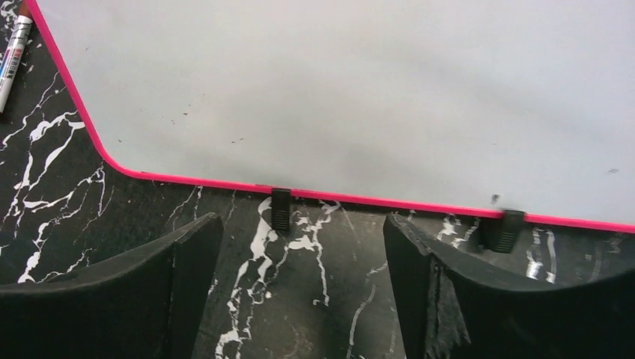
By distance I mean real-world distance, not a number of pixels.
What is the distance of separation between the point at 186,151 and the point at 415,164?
150 millimetres

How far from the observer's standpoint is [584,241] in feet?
0.762

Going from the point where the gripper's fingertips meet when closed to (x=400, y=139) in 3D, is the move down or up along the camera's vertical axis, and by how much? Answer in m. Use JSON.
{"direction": "up", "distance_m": 0.043}

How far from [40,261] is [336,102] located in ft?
0.864

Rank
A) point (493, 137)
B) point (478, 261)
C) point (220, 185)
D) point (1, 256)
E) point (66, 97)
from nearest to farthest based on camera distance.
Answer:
point (478, 261) → point (493, 137) → point (220, 185) → point (1, 256) → point (66, 97)

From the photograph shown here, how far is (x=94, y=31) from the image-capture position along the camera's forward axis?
17.9cm

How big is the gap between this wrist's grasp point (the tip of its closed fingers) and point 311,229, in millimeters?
98

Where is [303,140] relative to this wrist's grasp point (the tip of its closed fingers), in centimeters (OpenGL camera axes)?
(-0.1, 4.4, -5.0)

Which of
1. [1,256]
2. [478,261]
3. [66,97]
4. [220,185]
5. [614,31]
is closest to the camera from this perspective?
[478,261]

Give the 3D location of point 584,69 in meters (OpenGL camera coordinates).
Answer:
(0.127, 0.054, -0.153)

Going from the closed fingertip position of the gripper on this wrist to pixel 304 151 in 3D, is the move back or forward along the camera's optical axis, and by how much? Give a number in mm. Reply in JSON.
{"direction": "forward", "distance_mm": 55}

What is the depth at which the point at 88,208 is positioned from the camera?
0.854 ft

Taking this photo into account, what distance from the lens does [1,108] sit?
0.280 m

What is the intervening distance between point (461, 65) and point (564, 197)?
0.358 ft

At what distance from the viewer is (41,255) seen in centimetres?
25.4

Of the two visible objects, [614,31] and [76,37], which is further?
[76,37]

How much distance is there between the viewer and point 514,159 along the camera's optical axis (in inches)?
7.32

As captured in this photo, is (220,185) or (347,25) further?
(220,185)

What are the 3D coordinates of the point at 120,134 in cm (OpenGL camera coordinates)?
(-13.5, 3.3, -22.0)

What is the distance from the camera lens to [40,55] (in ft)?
0.966

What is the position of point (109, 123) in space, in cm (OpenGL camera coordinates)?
(-13.9, 4.0, -21.5)

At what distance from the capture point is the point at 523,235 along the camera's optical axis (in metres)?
0.236

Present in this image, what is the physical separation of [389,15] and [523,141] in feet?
0.332

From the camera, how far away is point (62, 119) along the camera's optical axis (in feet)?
0.916

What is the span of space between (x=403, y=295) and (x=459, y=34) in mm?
122

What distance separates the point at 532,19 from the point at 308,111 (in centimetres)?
11.5

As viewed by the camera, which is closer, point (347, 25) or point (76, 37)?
point (347, 25)
